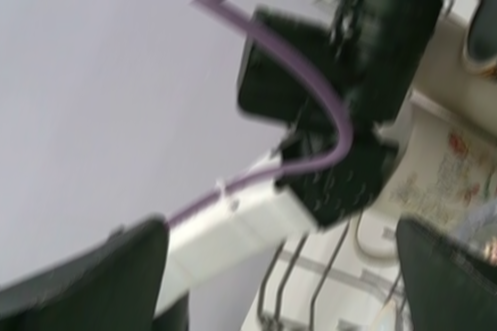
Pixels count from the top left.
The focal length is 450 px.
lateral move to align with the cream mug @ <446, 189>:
Right: 5.0 in
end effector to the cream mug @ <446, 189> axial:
5.2 in
